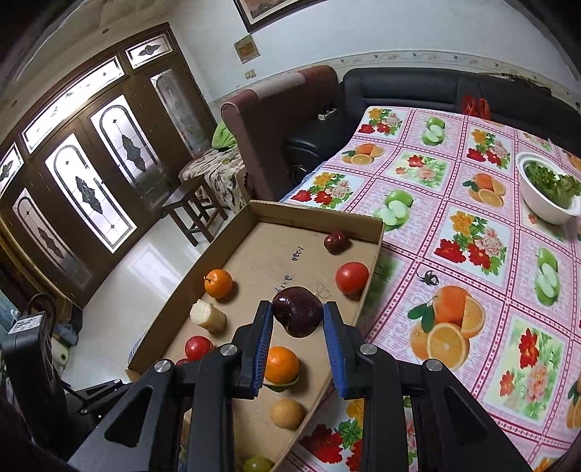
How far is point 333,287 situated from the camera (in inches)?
9.26

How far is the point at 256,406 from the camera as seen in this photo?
0.551 ft

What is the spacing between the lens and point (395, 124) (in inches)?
15.45

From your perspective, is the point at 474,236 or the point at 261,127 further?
the point at 261,127

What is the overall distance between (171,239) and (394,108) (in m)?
2.309

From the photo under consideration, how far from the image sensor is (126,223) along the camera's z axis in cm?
227.8

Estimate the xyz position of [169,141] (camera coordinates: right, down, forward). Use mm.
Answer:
(-1682, -1433, 2349)

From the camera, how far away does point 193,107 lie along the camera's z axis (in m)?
2.411

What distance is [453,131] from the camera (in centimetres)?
31.8

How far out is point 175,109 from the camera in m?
2.229

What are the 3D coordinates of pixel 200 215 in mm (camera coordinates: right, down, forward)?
(-884, -315, 1915)

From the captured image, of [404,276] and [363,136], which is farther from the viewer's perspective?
[363,136]

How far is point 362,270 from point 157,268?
85.14 inches

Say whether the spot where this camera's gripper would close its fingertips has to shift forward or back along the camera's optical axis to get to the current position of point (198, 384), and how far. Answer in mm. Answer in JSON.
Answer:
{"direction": "back", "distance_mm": 73}

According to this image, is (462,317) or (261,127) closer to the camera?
(462,317)

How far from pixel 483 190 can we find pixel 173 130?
3.201m

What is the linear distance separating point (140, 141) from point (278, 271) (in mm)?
2957

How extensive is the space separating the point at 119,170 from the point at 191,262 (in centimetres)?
170.8

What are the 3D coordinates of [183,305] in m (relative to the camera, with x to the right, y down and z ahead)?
(-0.145, 0.072, 0.257)

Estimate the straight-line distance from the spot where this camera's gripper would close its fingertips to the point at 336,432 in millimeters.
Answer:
123

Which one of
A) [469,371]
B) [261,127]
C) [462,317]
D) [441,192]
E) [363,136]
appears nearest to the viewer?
[469,371]

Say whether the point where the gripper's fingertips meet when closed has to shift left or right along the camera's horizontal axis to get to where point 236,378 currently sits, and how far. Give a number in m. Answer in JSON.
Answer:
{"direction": "left", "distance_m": 0.022}

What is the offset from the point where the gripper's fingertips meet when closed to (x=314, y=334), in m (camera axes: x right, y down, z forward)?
(0.016, 0.045, 0.076)

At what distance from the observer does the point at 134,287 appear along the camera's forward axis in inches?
69.89

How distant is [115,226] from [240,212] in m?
2.912

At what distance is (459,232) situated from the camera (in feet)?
0.748

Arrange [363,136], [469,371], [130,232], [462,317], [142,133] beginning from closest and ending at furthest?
1. [469,371]
2. [462,317]
3. [363,136]
4. [142,133]
5. [130,232]
